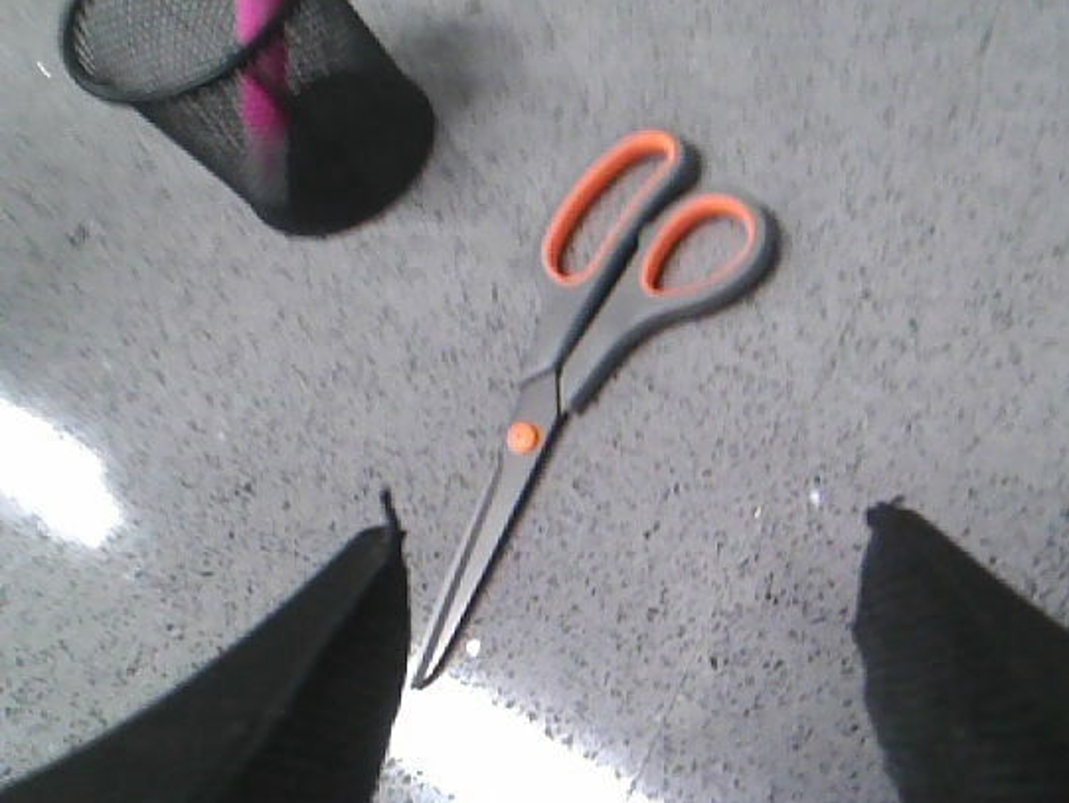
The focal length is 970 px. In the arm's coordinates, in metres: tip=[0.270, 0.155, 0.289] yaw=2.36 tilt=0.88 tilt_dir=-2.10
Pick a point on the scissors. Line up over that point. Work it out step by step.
Scissors: at (607, 305)
Where the gripper would land: (827, 719)
Gap right in the image ≈ -0.055 m
Gap up in the image ≈ 0.126 m
Image right, in the arm's axes = (cos(yaw), sin(yaw)) = (cos(2.36), sin(2.36)) = (-0.710, 0.704)
Image up, in the arm's axes = (-sin(yaw), cos(yaw)) = (-0.704, -0.710)
Move = gap right * image right + gap up * image up = -0.055 * (-0.710, 0.704) + 0.126 * (-0.704, -0.710) = (-0.050, -0.128) m
New position = tip + move = (0.270, 0.155) + (-0.050, -0.128) = (0.220, 0.027) m
Length of the move = sqrt((-0.050)^2 + (-0.128)^2) = 0.137 m
Lined up already (within 0.02 m)? 0.137 >= 0.02, so no
